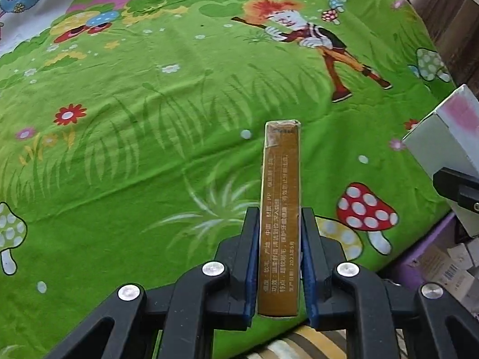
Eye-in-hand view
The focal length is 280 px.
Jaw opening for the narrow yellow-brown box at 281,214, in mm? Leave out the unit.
15

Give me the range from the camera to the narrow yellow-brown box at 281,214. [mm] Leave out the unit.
101

